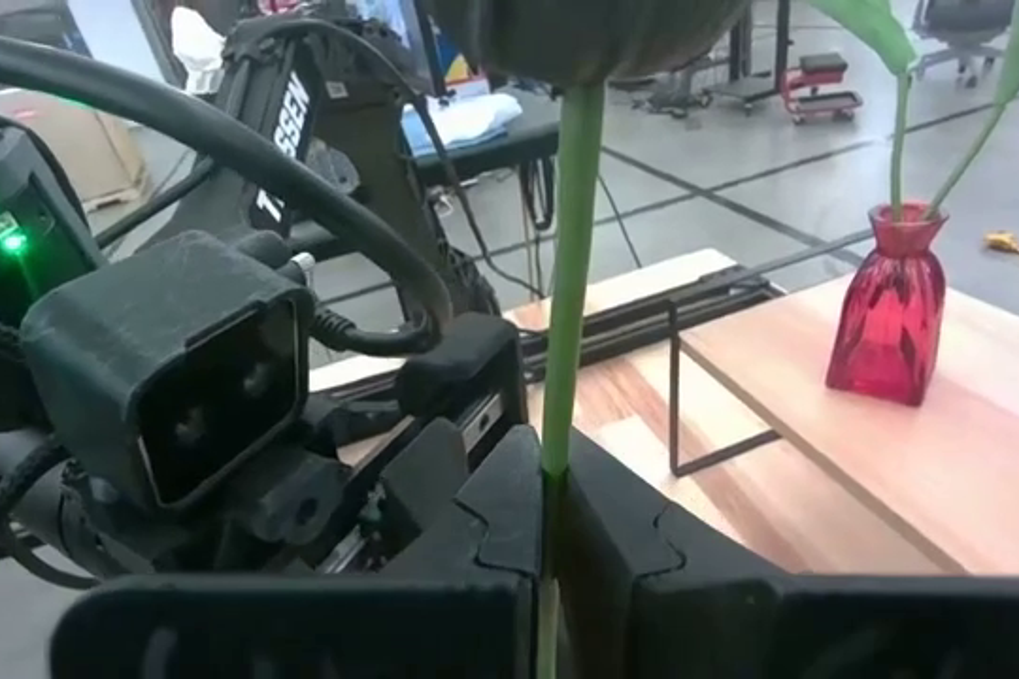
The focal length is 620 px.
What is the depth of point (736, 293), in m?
0.741
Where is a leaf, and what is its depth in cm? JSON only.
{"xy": [893, 48], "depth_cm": 31.6}
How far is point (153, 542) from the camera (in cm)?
14.4
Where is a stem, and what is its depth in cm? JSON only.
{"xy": [584, 97], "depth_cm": 7.2}
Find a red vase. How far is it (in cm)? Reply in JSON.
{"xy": [885, 347], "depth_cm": 35.8}
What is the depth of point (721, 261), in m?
0.862
